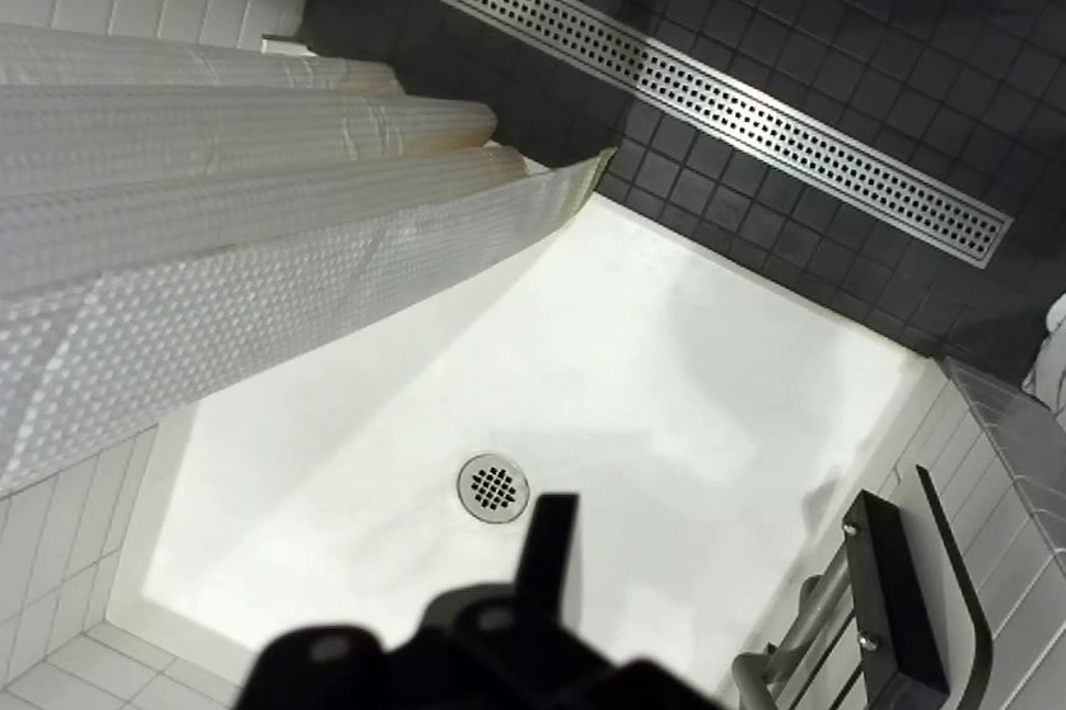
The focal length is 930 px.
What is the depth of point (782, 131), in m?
1.209
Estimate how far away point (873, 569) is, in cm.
74.1
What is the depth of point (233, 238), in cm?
50.6
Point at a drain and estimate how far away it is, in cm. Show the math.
Position in the image: (494, 490)
Edge pixels: (457, 489), (529, 489)
Span in the image = 529 - 457 = 72 px
Actual span ~ 12.1 cm
Depth = focal length * actual span / span in the image = 930 * 12.1 / 72 = 156.3 cm
